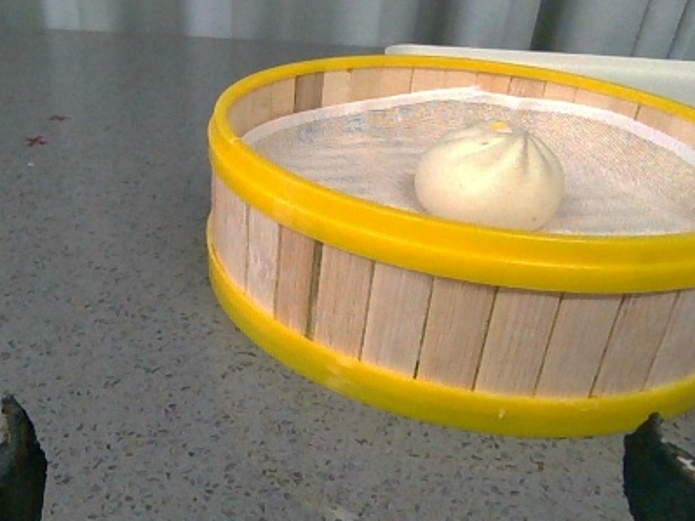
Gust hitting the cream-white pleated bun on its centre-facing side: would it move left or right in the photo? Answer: right
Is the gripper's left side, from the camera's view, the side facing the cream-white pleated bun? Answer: no
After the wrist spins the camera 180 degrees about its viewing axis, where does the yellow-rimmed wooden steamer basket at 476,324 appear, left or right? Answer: left
